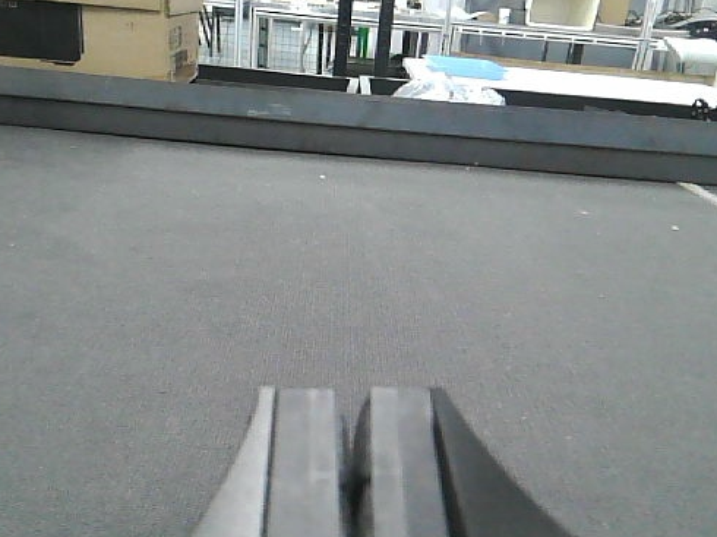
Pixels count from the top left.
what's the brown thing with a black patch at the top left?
it's a cardboard box.
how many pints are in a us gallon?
8 pints
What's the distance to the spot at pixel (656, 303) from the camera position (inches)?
23.5 inches
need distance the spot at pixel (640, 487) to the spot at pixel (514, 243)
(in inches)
13.7 inches
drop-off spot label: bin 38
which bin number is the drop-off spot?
bin 38
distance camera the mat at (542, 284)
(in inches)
24.1 inches
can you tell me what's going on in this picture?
a gripper is pointing out over an empty dark grey surface with a raised edge, with a cardboard box, a plastic bag and cluttered shelving in the background.
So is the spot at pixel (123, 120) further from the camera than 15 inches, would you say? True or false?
True
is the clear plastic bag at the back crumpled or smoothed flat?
it's crumpled
